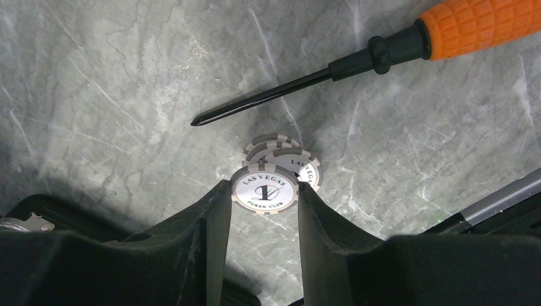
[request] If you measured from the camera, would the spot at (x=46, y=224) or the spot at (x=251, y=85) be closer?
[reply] The spot at (x=251, y=85), it seems.
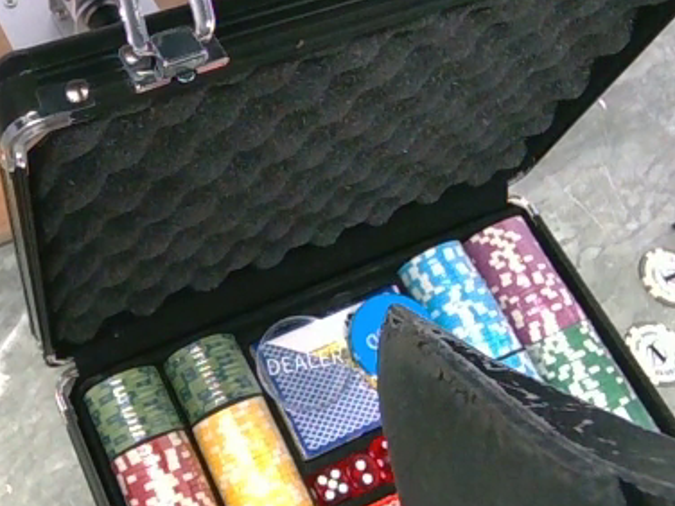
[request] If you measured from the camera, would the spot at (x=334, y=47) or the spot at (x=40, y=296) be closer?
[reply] The spot at (x=334, y=47), it seems.
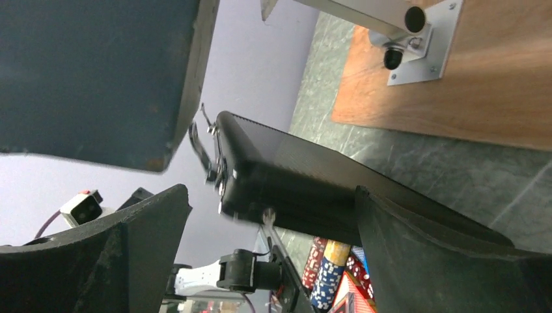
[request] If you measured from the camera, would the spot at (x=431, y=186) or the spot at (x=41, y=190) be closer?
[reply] The spot at (x=431, y=186), it seems.
